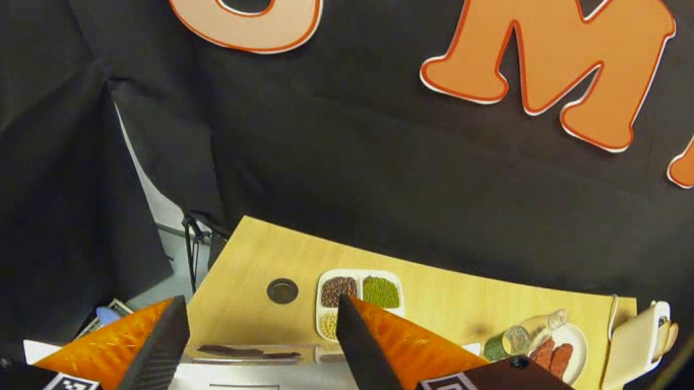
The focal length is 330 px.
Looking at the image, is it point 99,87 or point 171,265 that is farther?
point 171,265

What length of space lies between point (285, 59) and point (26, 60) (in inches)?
19.90

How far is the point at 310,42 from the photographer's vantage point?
1.384 feet

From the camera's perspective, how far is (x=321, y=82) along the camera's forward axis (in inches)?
18.49

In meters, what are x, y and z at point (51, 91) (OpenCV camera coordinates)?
(-0.574, -0.234, 0.414)

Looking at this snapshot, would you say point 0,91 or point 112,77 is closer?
point 0,91

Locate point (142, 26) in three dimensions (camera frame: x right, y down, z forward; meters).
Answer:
(-0.406, -0.408, 0.495)

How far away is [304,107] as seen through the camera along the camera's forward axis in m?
0.516

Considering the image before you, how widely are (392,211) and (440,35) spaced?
378mm

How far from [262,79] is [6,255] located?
67.1cm

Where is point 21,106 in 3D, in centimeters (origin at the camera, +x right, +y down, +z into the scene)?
(-58.4, -18.4, 34.8)

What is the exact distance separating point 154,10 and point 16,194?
0.523m

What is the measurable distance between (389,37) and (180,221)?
3.660ft

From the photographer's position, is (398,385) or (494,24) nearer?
(398,385)

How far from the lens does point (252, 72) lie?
498 millimetres

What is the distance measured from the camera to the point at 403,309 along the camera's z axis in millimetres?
575

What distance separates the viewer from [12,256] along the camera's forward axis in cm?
39.5

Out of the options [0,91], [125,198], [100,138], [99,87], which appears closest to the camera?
[0,91]

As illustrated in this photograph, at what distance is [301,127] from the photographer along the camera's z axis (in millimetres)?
550

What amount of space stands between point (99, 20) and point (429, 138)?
28.45 inches

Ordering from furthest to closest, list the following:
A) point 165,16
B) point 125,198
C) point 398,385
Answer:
1. point 125,198
2. point 165,16
3. point 398,385

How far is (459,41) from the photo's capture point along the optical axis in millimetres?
344

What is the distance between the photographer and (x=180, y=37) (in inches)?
20.36
